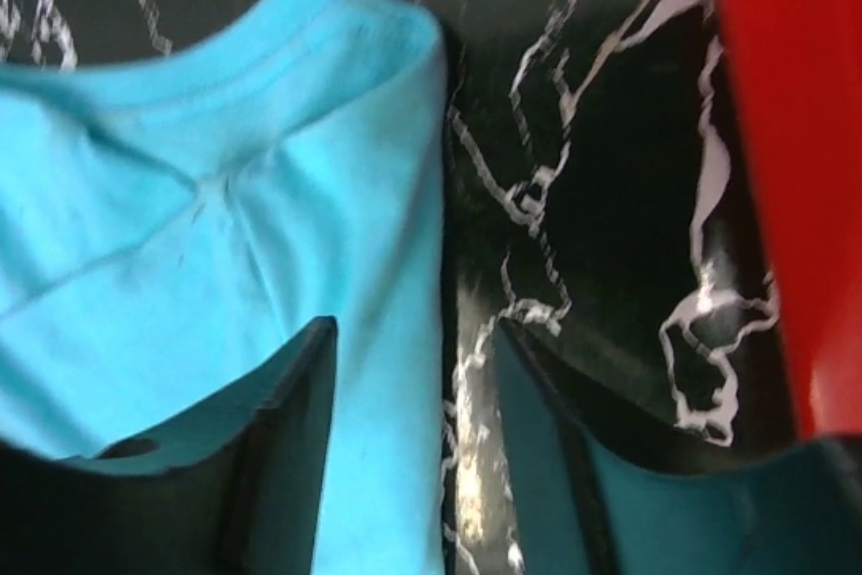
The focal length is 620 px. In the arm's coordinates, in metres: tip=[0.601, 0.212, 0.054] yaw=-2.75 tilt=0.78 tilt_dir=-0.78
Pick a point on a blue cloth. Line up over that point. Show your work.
Blue cloth: at (145, 223)
Going straight down, the gripper lands at: (461, 298)
Gap right in the picture ≈ -0.110 m
Gap up in the picture ≈ 0.019 m
Picture right, in the arm's axes = (cos(yaw), sin(yaw)) = (cos(-2.75), sin(-2.75)) = (-0.924, -0.382)
Picture up, in the arm's axes = (-sin(yaw), cos(yaw)) = (0.382, -0.924)
Move = gap right × picture right + gap up × picture up = -0.110 × (-0.924, -0.382) + 0.019 × (0.382, -0.924) = (0.109, 0.024) m
Goal = tip + move = (0.601, 0.212) + (0.109, 0.024) = (0.710, 0.236) m
Distance to move = √(0.109² + 0.024²) = 0.112 m
Lined up before moving (within 0.02 m)? 0.112 ≥ 0.02, so no
